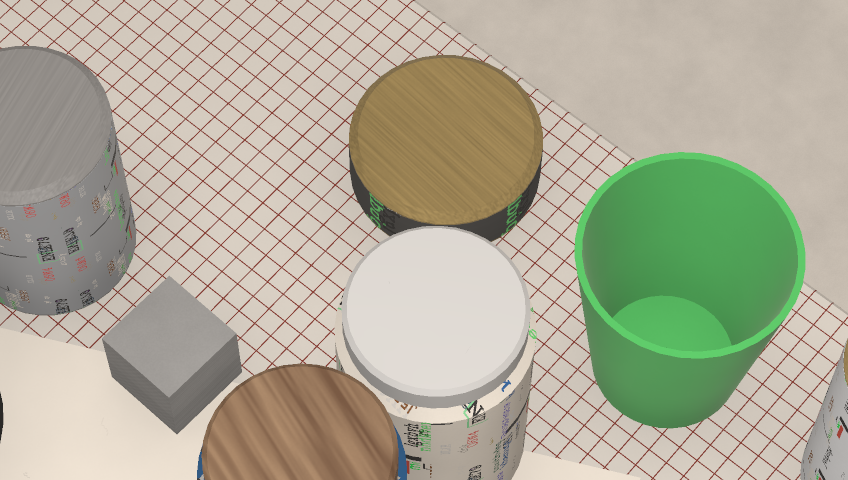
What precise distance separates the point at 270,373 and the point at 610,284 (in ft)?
0.636

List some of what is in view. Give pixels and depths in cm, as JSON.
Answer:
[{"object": "cup", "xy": [683, 282], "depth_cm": 105.1}, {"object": "cube", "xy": [173, 354], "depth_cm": 100.8}]

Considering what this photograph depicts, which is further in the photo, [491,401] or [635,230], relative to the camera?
[635,230]

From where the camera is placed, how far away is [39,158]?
96.9cm

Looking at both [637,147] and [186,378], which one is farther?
[637,147]

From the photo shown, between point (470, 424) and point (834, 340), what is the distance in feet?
0.683

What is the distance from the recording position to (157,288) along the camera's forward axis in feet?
3.351

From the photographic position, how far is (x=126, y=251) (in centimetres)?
105.4

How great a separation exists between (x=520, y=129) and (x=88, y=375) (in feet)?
0.705

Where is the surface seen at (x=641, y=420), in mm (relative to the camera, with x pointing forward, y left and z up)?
(1034, -92, -77)

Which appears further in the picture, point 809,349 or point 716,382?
point 809,349

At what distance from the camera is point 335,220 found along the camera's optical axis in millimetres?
1082

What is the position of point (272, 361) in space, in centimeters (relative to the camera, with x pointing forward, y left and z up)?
(105.0, 6.5, -5.2)

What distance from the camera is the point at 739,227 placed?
1.003m

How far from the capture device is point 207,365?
3.312 ft

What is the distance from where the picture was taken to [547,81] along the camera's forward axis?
1.954 meters

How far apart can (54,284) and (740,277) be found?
0.947 feet

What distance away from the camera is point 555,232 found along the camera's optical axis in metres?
1.080
